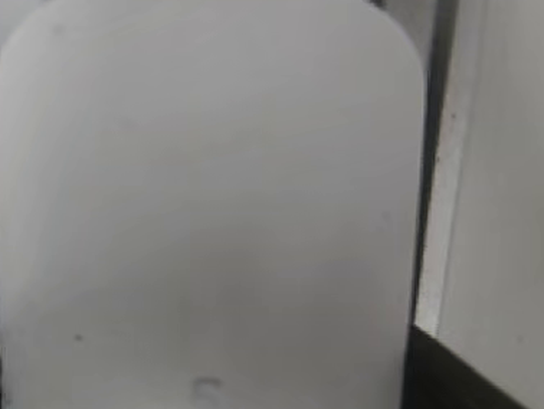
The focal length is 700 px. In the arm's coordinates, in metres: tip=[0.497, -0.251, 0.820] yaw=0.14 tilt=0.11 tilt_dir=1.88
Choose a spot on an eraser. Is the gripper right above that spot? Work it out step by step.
Eraser: pixel (197, 300)
Going straight down, the gripper lands at: (186, 376)
Error right in the image ≈ 0.002 m
Error up in the image ≈ 0.020 m
Image right, in the arm's axes = (cos(yaw), sin(yaw)) = (cos(0.14), sin(0.14)) = (0.990, 0.140)
Image up, in the arm's axes = (-sin(yaw), cos(yaw)) = (-0.140, 0.990)
Move = error right * image right + error up * image up = 0.002 * (0.990, 0.140) + 0.020 * (-0.140, 0.990) = (-0.001, 0.020) m
New position = tip + move = (0.497, -0.251) + (-0.001, 0.020) = (0.496, -0.231) m
Distance to move = sqrt((-0.001)^2 + 0.020^2) = 0.02002 m
Lined up (within 0.02 m)? 0.02002 >= 0.02, so no
